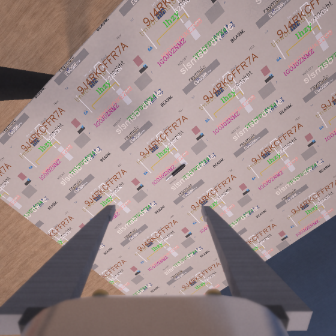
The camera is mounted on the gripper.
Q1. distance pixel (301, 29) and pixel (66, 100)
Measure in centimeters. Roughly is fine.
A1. About 43 cm

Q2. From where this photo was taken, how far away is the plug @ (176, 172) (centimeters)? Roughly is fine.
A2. About 44 cm

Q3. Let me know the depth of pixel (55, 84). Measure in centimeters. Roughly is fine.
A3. About 39 cm

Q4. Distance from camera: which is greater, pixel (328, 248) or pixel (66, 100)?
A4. Pixel (328, 248)

